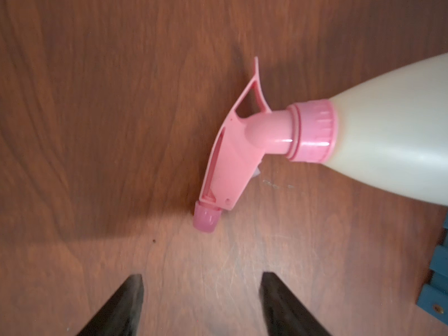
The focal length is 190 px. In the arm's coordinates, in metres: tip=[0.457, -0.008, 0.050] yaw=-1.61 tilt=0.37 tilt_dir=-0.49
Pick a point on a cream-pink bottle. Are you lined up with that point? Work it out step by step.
Cream-pink bottle: pixel (393, 132)
Spot straight below the gripper: (195, 246)
Offset right in the image ≈ 0.082 m
Offset up in the image ≈ 0.068 m
Image right, in the arm's axes = (cos(yaw), sin(yaw)) = (cos(-1.61), sin(-1.61)) = (-0.039, -0.999)
Image up, in the arm's axes = (-sin(yaw), cos(yaw)) = (0.999, -0.039)
Move = offset right × image right + offset up × image up = 0.082 × (-0.039, -0.999) + 0.068 × (0.999, -0.039) = (0.065, -0.085) m
New position = tip + move = (0.457, -0.008) + (0.065, -0.085) = (0.522, -0.093) m
Distance to move = √(0.065² + (-0.085)²) = 0.107 m
Lined up (within 0.02 m)? 0.107 ≥ 0.02, so no
